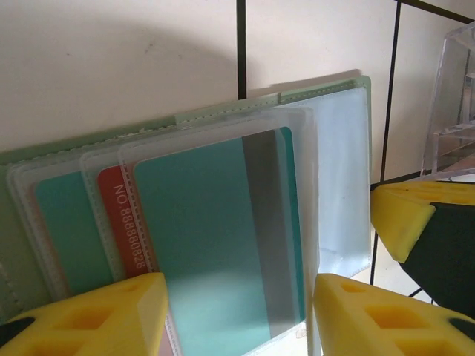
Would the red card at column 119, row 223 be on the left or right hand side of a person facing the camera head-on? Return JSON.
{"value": "right"}

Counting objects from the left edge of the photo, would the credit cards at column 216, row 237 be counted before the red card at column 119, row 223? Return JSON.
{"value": "no"}

